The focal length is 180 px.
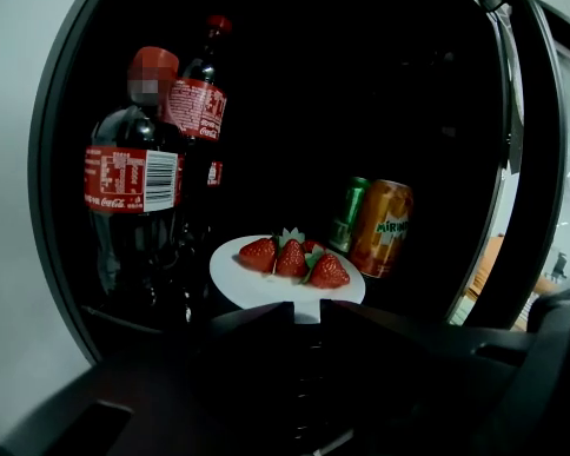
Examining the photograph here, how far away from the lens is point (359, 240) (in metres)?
0.20

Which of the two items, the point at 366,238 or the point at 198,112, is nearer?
the point at 198,112

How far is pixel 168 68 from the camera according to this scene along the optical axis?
0.236ft

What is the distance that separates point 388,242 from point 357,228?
0.131ft

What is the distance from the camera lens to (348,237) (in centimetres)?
23.0

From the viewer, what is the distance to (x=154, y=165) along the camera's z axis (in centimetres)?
7.8

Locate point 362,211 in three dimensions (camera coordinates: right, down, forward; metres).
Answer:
(0.090, -0.018, 0.196)

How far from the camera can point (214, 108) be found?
0.418 ft

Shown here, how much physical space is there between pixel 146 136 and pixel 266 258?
132 millimetres

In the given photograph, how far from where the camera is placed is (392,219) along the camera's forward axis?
0.17m

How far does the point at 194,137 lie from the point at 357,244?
0.20 metres

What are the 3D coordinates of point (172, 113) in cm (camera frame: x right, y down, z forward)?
(-8.8, -8.4, 10.9)

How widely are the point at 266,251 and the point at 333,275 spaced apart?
6.5 cm

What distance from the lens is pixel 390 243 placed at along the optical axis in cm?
17.3

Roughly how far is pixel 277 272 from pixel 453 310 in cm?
19.3

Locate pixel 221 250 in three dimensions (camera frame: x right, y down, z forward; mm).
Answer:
(-65, 24, 181)

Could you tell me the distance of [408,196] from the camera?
0.16m

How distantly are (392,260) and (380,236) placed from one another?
36mm

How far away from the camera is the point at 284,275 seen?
16.8cm
